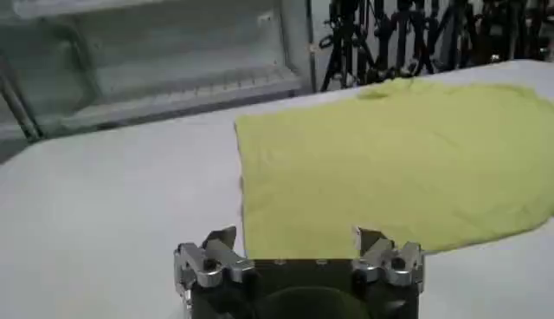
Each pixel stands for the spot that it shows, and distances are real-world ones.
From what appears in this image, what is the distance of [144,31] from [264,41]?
541 millimetres

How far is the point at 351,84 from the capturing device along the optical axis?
1.209 meters

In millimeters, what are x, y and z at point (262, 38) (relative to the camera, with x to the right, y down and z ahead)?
(-73, -595, 1360)

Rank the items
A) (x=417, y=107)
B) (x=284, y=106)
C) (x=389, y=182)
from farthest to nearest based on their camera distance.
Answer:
(x=284, y=106), (x=417, y=107), (x=389, y=182)

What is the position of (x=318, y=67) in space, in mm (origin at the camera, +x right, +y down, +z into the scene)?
(214, -500, 1486)

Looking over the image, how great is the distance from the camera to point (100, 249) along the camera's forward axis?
28.9 centimetres

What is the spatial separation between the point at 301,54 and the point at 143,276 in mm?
984

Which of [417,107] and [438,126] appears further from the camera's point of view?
[417,107]

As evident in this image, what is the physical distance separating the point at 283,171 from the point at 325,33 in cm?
130.1

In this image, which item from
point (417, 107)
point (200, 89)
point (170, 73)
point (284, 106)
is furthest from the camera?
point (170, 73)

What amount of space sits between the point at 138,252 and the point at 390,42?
1329 millimetres

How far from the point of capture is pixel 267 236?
0.915 ft

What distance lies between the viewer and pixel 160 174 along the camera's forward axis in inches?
16.41

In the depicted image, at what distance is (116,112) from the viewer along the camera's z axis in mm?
1038

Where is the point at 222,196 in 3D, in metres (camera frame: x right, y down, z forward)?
(-0.067, 0.040, 0.347)

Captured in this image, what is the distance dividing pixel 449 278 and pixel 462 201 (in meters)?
0.105

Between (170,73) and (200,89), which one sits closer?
(200,89)

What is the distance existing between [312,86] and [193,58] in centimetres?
65.7

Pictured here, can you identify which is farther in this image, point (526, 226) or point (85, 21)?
point (85, 21)

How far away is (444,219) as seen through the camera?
0.879 feet

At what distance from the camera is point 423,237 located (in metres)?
0.252

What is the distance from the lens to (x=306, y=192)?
33.5 cm

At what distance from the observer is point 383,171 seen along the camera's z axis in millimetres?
354
